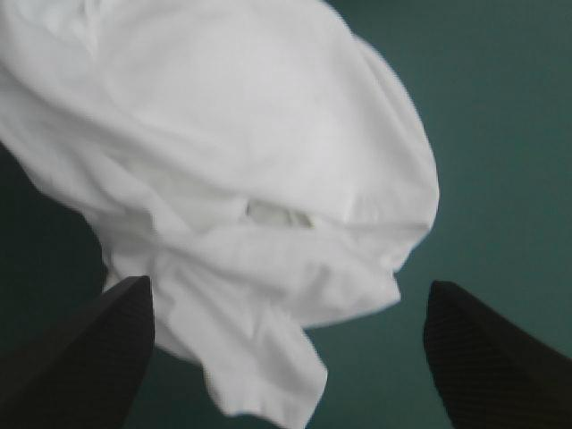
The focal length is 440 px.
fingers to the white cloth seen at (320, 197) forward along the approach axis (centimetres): 17.0
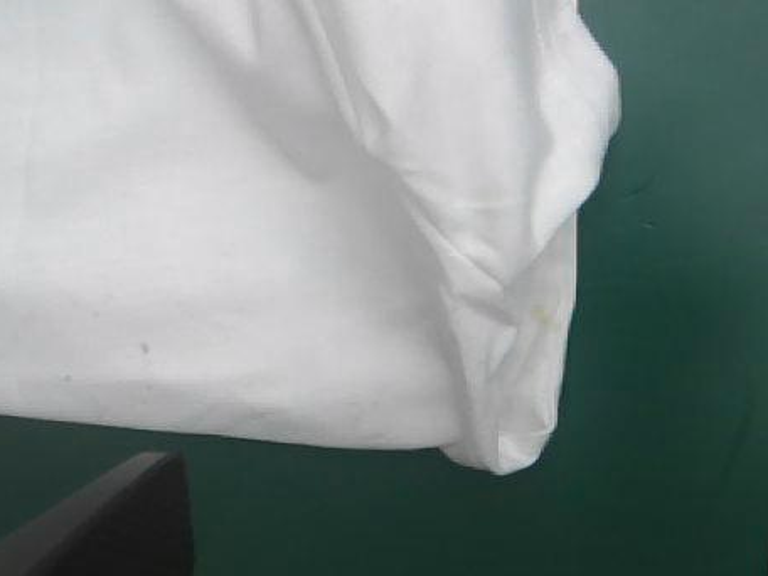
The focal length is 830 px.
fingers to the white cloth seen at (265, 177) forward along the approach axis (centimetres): 12.4
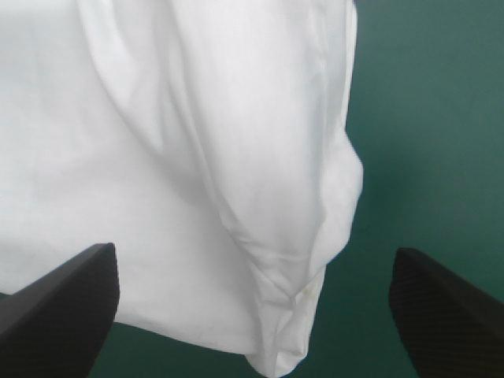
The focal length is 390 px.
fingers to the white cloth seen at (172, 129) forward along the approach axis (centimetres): 5.4
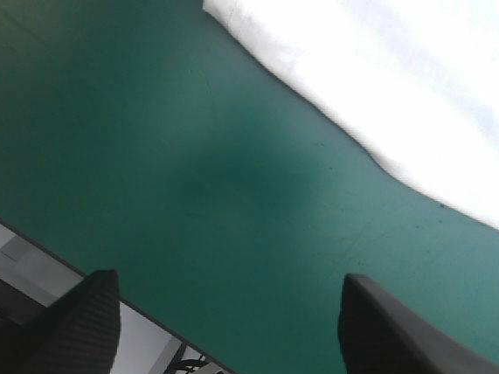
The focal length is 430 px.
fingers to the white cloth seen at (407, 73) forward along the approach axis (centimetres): 10.7
